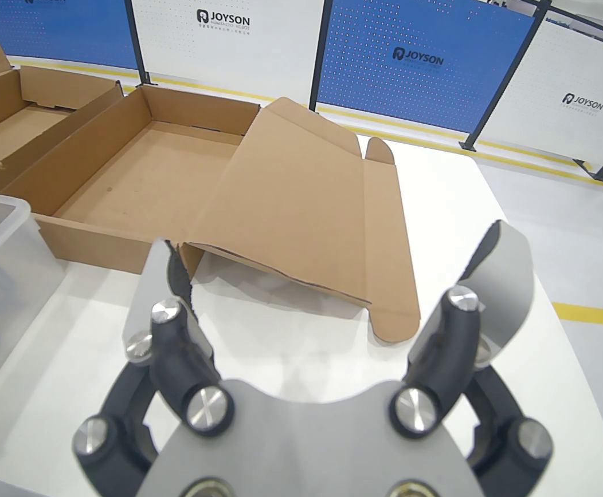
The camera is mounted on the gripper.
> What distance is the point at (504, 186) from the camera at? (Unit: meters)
1.98 m
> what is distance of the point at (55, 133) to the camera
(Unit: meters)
0.36 m
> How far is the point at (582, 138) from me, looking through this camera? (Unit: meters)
2.12 m
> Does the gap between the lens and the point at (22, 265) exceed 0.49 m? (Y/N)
N
